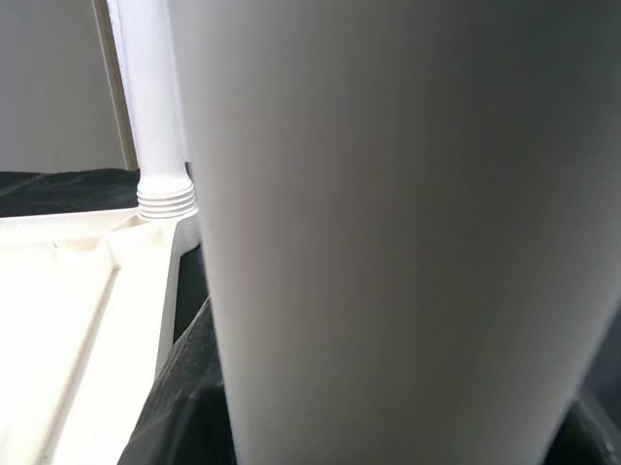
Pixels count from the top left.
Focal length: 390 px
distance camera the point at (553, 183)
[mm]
46 millimetres
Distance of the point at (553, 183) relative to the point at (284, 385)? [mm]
47 millimetres
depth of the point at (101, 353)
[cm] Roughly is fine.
21 centimetres
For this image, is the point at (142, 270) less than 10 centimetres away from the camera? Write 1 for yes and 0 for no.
0
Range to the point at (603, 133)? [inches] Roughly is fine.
2 inches
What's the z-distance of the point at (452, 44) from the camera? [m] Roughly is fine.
0.04 metres
